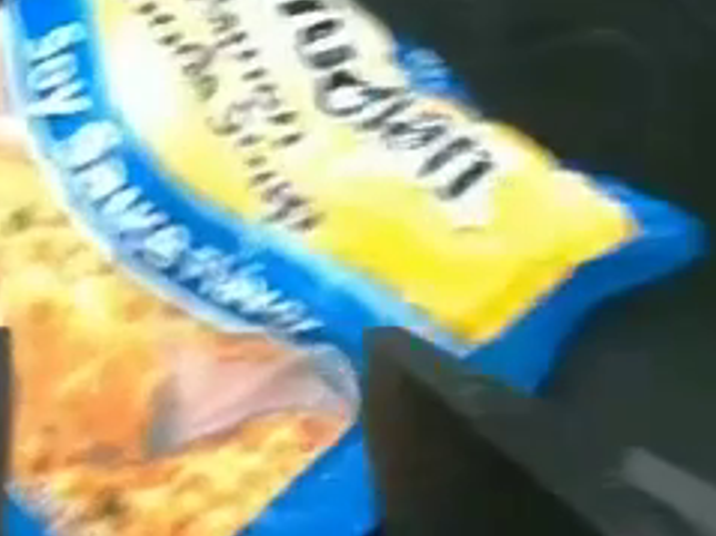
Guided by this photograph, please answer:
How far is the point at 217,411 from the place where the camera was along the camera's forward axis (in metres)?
0.162

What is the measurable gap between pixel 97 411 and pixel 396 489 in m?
0.078

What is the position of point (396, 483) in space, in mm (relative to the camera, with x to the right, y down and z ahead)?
(3, 21, 101)

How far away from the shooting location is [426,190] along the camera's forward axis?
0.164 m

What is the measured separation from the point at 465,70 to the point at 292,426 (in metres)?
0.085

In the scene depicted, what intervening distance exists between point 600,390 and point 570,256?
0.117ft

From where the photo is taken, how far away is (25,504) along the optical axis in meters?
0.158

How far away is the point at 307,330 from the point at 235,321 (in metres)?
0.012

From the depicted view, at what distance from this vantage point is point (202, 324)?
16.5cm

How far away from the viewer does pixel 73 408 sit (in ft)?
0.536

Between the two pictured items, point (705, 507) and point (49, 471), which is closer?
point (705, 507)

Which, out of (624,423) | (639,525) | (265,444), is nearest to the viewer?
(639,525)

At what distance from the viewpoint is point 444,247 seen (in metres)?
0.161

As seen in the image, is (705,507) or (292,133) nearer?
(705,507)

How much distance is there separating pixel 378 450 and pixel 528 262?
0.063m

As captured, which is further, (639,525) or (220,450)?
(220,450)

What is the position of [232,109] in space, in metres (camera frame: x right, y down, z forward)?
(-0.022, -0.028, 0.170)

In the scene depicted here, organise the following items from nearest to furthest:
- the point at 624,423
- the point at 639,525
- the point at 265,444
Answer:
the point at 639,525
the point at 265,444
the point at 624,423

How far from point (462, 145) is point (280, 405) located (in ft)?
0.169

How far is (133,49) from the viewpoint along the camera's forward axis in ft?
0.575

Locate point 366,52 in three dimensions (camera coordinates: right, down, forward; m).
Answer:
(0.001, -0.037, 0.172)

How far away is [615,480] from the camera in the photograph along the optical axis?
0.256ft

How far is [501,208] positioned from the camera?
163mm
